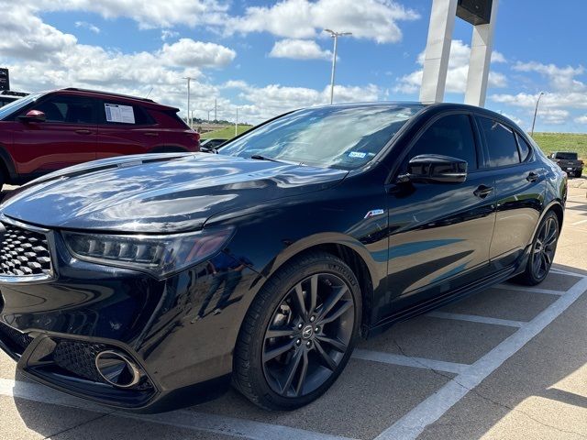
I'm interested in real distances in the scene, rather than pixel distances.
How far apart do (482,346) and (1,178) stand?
21.1 ft

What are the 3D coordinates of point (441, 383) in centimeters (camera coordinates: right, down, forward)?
(85, 94, 277)

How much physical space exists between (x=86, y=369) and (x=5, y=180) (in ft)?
19.3

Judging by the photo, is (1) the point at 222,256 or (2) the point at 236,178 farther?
(2) the point at 236,178

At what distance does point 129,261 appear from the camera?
6.22 ft

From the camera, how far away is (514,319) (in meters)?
3.85

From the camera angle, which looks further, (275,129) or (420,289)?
(275,129)

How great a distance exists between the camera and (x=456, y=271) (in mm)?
3273

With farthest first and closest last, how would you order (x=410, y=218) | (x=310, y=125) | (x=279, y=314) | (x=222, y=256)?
(x=310, y=125)
(x=410, y=218)
(x=279, y=314)
(x=222, y=256)

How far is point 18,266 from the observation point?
206 centimetres

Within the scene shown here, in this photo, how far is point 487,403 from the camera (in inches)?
101

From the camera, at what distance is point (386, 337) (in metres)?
3.37

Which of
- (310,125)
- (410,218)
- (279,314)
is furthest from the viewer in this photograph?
(310,125)

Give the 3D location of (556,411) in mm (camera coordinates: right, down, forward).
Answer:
(1380, 1004, 2551)

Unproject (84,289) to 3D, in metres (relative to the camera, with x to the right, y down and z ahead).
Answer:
(-0.80, 0.27, 1.87)

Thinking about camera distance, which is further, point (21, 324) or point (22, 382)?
point (22, 382)

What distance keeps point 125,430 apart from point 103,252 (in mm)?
862

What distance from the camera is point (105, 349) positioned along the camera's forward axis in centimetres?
188

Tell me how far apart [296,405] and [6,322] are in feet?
4.47

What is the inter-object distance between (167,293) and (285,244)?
55 cm

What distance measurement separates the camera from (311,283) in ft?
7.64

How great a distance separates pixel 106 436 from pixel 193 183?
1200mm

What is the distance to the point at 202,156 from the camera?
3264mm
